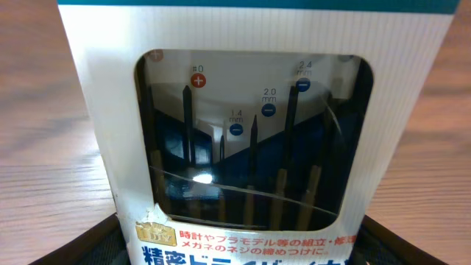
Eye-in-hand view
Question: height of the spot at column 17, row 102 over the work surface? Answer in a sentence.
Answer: The spot at column 17, row 102 is 0.000 metres above the work surface.

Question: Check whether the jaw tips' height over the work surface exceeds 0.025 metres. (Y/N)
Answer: Y

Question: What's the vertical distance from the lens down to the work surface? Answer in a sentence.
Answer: The camera is 0.129 metres above the work surface.

